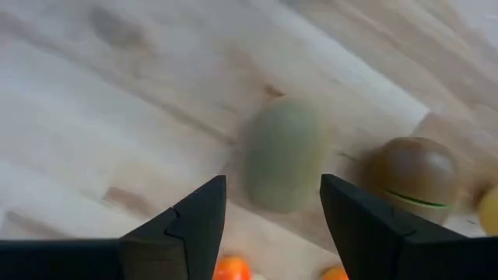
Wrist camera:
Does the brown oval fruit @ column 413, row 173 lie left or right of the jaws?
Answer: right
Camera view: the olive-green oval fruit @ column 283, row 153 left or right of the gripper?
Answer: right
What is the depth value of the brown oval fruit @ column 413, row 173?
Answer: about 14.9 centimeters
How far forward until the jaws are level with the olive-green oval fruit @ column 283, row 153?
Answer: about 6.8 centimeters
